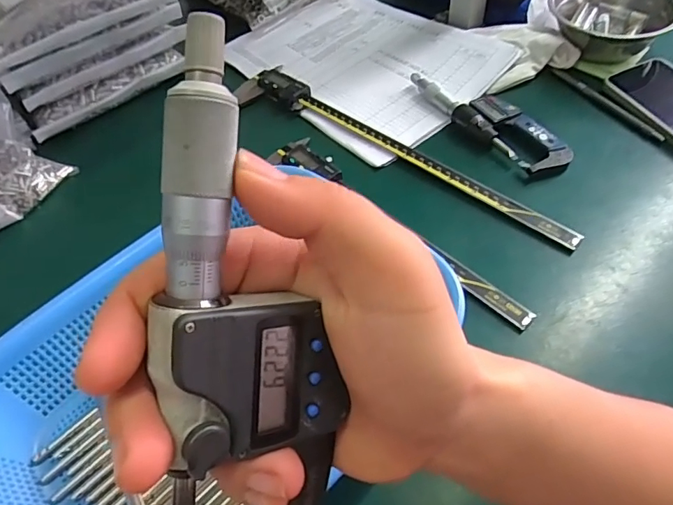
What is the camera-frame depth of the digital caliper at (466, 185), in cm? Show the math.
Edge pixels: (257, 75), (577, 248)
Real size parallel to the image plane ≈ 35.5 cm
Size in the image = sqrt((577 - 257)^2 + (248 - 75)^2) = 364 px
Focal length ≈ 510 px
Depth = focal length * real size / size in the image = 510 * 35.5 / 364 = 49.7 cm
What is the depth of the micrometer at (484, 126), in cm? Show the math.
Edge pixels: (417, 72), (557, 171)
Real size parallel to the image plane ≈ 17.0 cm
Size in the image = sqrt((557 - 417)^2 + (171 - 72)^2) = 171 px
Depth = focal length * real size / size in the image = 510 * 17.0 / 171 = 50.7 cm
